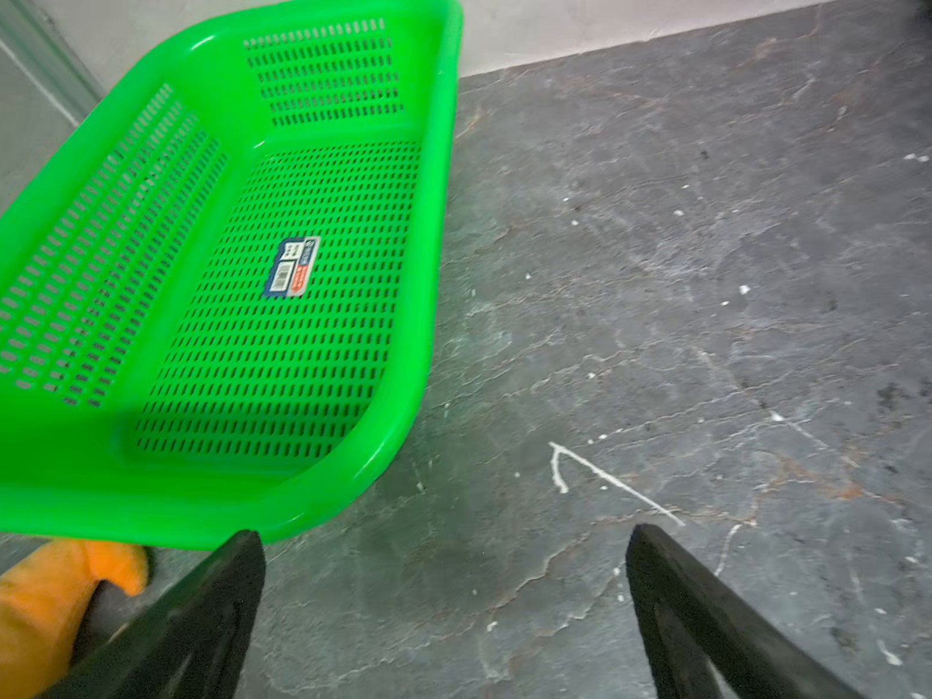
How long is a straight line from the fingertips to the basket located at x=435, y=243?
0.121 m
